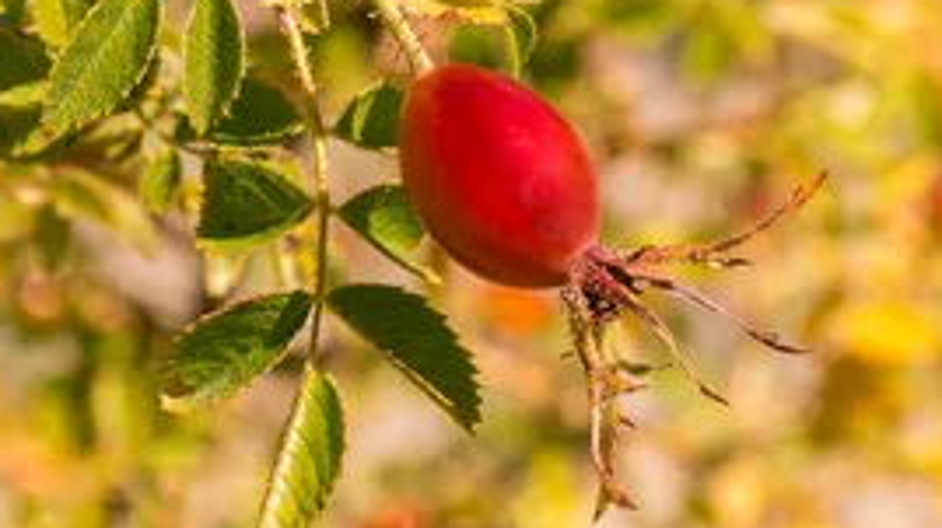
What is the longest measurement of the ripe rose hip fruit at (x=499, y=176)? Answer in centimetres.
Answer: 1.8cm.
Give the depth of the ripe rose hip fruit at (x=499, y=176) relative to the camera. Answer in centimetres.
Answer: 22.2cm.
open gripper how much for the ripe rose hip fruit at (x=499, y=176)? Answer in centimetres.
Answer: 1.2cm.
